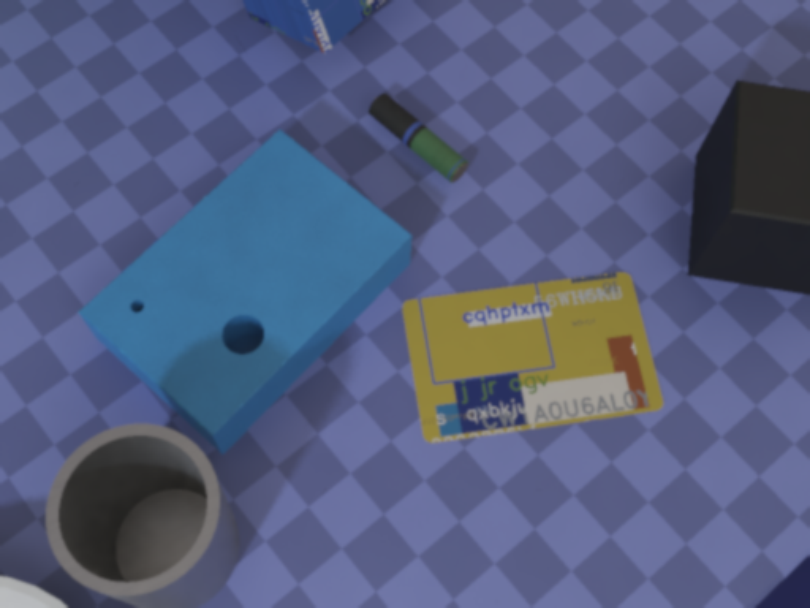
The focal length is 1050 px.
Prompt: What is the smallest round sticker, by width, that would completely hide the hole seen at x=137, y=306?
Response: approximately 5 millimeters

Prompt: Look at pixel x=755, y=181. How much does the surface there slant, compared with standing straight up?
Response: approximately 90 degrees

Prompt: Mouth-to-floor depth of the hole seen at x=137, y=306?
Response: approximately 8 millimeters

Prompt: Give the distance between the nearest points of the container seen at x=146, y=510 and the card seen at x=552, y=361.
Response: approximately 69 millimeters

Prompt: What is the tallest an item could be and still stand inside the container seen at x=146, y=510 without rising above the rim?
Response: approximately 59 millimeters

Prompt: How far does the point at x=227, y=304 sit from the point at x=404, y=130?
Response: approximately 101 millimeters

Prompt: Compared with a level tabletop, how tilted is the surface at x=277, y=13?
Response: approximately 90 degrees

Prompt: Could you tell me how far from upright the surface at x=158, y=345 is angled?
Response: approximately 90 degrees

